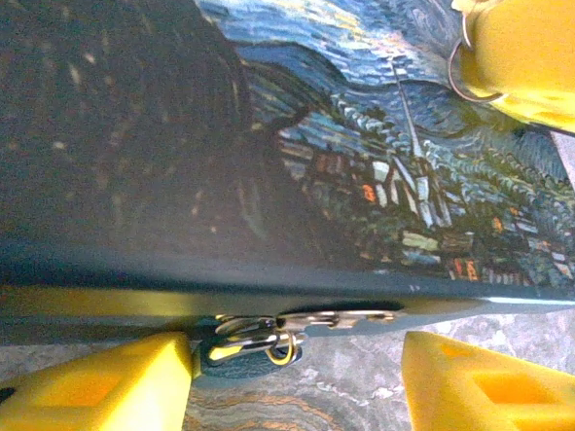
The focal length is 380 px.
**Would you say the spot at pixel (107, 374) or the spot at pixel (341, 353) is farther from the camera?**
spot at pixel (341, 353)

**Would you say the spot at pixel (277, 414) or the spot at pixel (532, 110) is farther from the camera?**
spot at pixel (277, 414)

**dist the spot at pixel (277, 414) to the spot at pixel (77, 376) in centimetres? Digits only.**
6.6

